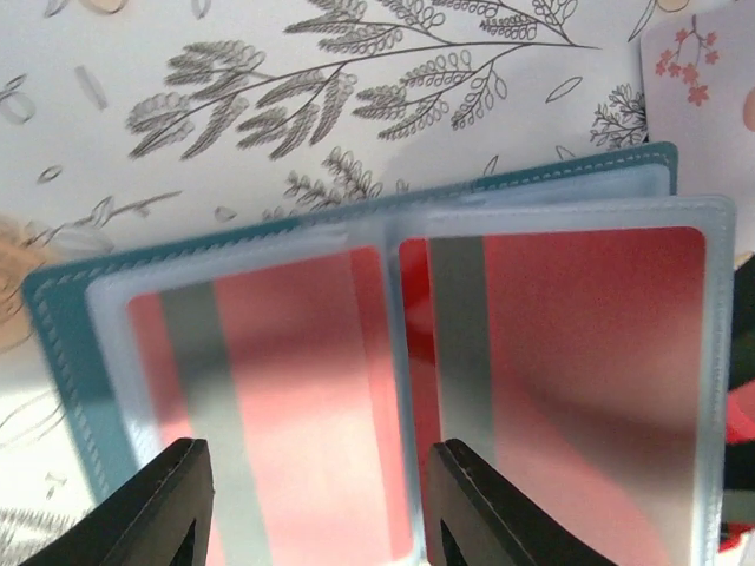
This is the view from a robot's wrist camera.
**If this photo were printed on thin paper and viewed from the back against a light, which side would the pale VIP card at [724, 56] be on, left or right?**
left

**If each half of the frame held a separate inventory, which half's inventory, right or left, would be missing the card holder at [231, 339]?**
right

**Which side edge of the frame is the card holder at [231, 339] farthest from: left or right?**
right

